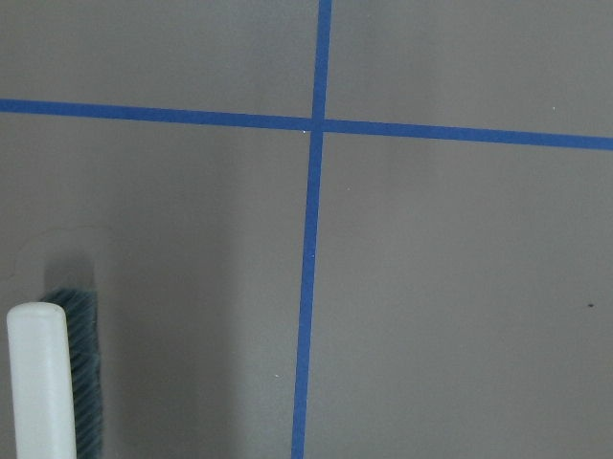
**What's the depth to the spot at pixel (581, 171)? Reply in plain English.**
The z-distance from the camera to the spot at pixel (581, 171) is 35.5 cm.

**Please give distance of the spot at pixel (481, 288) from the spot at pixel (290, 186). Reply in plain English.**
The distance from the spot at pixel (481, 288) to the spot at pixel (290, 186) is 17.3 cm.

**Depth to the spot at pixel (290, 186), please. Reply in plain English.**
The distance between the camera and the spot at pixel (290, 186) comes out to 34.7 cm.

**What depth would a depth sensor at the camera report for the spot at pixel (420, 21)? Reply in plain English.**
The estimated depth of the spot at pixel (420, 21) from the camera is 34.6 cm.

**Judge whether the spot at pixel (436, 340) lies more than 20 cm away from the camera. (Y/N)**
Y.

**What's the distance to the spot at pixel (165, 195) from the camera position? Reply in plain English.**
From where the picture was taken, the spot at pixel (165, 195) is about 34.5 cm away.

